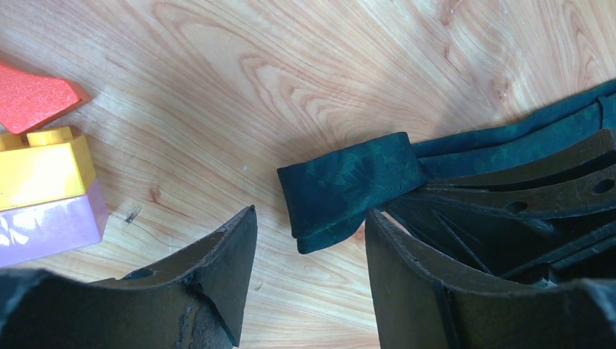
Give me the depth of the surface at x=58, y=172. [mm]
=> The depth is 109 mm.
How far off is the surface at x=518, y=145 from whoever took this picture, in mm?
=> Approximately 257 mm.
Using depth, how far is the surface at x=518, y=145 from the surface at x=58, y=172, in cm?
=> Just about 30.1 cm.
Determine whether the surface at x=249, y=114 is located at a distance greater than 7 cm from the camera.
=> yes
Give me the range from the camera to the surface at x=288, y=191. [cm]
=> About 16.6 cm.
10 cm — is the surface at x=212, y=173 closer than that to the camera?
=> no
